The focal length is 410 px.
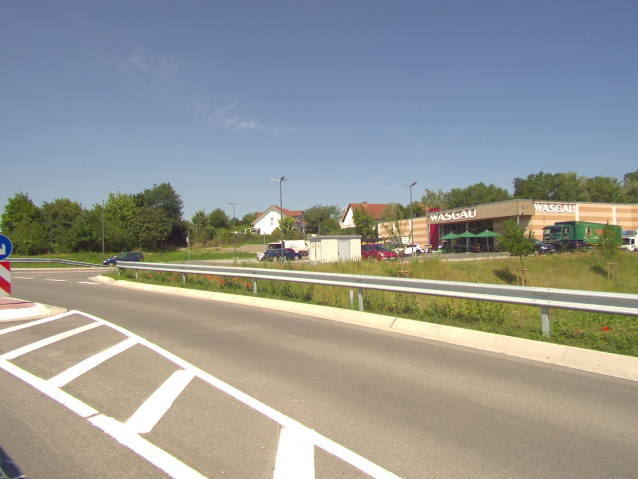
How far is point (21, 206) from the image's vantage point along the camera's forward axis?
244 feet

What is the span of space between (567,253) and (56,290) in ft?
147

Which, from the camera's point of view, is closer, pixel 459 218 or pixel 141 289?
pixel 141 289

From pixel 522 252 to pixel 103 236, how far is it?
6435cm

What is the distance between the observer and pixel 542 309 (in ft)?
21.8

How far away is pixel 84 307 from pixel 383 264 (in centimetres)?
2011

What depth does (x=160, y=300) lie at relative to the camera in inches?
469

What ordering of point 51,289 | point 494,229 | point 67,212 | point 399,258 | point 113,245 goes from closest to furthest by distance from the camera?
point 51,289 < point 399,258 < point 494,229 < point 113,245 < point 67,212

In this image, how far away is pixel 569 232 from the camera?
45701 millimetres

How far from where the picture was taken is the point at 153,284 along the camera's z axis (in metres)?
15.9

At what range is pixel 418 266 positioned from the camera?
1106 inches

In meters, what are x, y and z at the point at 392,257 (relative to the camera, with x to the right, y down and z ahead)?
(5.16, 1.22, 29.05)

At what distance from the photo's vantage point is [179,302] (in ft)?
36.7

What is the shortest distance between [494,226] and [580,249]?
2134 cm

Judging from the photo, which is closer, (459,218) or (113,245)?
(459,218)

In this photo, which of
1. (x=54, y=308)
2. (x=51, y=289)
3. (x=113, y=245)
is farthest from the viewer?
(x=113, y=245)

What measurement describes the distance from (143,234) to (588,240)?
67.3m

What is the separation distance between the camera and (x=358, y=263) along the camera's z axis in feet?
90.8

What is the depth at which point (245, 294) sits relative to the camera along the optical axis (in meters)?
12.4

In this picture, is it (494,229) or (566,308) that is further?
(494,229)

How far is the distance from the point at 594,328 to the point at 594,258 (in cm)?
1940

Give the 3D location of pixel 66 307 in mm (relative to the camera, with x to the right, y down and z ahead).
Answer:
(-6214, 1631, 10081)

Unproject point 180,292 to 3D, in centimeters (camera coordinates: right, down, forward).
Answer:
(-456, 168, 1358)
